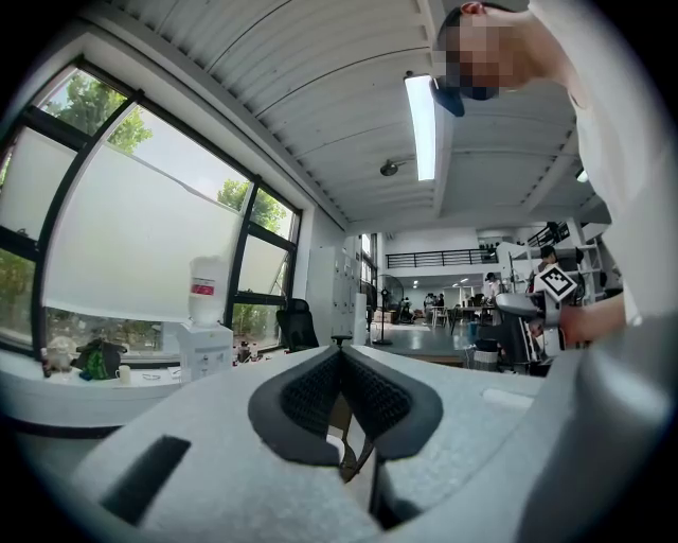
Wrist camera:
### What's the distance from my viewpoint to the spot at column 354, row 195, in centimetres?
approx. 270.6 centimetres

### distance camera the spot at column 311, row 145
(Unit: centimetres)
approx. 171.6 centimetres

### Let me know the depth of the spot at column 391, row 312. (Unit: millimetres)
approx. 6049 millimetres

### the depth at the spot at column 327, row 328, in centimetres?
approx. 199.2 centimetres

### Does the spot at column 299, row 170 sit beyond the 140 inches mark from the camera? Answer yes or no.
no

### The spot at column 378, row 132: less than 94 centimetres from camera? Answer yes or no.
no

